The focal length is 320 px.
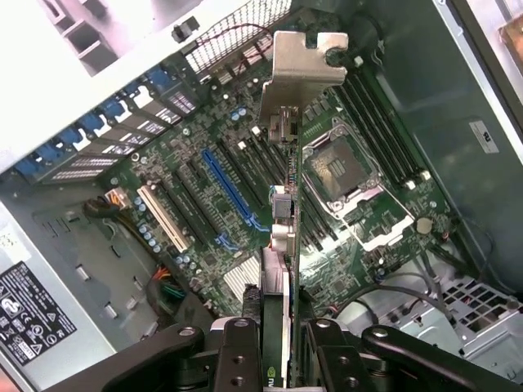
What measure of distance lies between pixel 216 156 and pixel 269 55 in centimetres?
12.2

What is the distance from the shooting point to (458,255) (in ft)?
1.321

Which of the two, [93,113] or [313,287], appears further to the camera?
[313,287]

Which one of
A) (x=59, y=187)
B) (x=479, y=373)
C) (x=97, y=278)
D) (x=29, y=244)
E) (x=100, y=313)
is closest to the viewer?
(x=479, y=373)

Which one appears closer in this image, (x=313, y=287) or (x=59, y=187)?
(x=59, y=187)

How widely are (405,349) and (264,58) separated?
306 mm

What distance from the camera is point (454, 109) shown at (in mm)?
275

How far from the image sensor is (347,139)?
0.368 meters

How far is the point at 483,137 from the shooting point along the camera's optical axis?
26.3cm

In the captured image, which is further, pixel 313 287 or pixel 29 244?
pixel 313 287

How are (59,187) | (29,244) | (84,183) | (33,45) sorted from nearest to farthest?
(29,244) → (59,187) → (84,183) → (33,45)

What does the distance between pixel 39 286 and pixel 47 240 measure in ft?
0.113

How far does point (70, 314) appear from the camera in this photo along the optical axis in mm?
232

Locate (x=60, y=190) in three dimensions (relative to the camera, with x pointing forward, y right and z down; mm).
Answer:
(291, -183, -8)

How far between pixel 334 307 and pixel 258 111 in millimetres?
245

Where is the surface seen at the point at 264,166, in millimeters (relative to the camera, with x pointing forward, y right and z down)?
(365, 4, -37)

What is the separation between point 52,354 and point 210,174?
217 millimetres

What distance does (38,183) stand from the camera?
0.862 feet

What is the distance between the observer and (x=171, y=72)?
0.819 feet

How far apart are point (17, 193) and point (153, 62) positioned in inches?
5.70

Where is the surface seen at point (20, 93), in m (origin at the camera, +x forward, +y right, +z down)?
(0.368, -0.278, -0.123)

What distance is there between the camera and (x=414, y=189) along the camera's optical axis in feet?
1.234

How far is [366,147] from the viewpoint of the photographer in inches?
14.54
